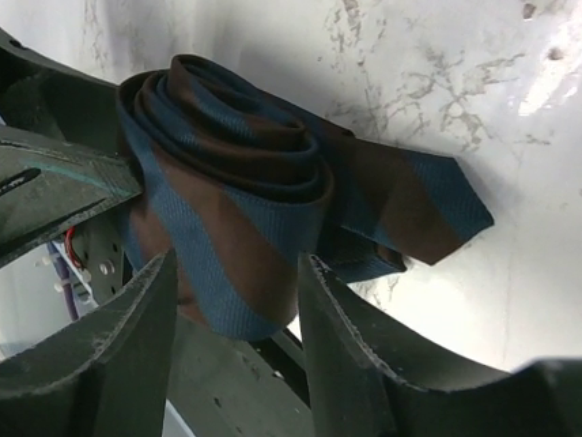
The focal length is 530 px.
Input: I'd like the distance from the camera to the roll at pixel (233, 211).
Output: 16.2 cm
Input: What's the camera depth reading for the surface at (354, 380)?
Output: 7.6 cm
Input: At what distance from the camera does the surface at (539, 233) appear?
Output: 15.1 cm
